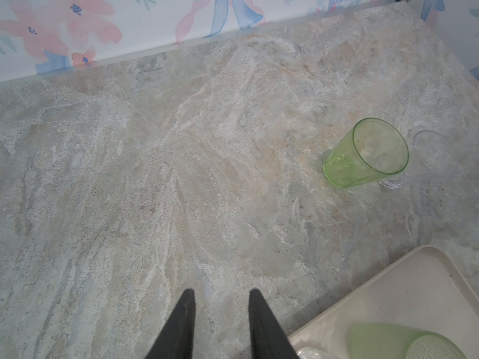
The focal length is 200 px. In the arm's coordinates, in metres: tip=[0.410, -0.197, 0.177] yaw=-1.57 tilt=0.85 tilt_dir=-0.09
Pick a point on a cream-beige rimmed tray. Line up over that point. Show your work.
Cream-beige rimmed tray: at (418, 294)
Spot straight below the gripper: (209, 281)
Offset right in the picture ~ 0.283 m
Offset up in the picture ~ -0.021 m
Picture right, in the arm's axes = (cos(yaw), sin(yaw)) = (cos(-1.57), sin(-1.57)) = (0.001, -1.000)
Picture up, in the arm's axes = (-sin(yaw), cos(yaw)) = (1.000, 0.001)
Move = offset right * picture right + offset up * picture up = 0.283 * (0.001, -1.000) + (-0.021) * (1.000, 0.001) = (-0.021, -0.283) m
Goal = tip + move = (0.410, -0.197) + (-0.021, -0.283) = (0.389, -0.480) m
Distance to move = sqrt((-0.021)**2 + (-0.283)**2) = 0.284 m
Lined up before moving (within 0.02 m)? 0.284 >= 0.02, so no
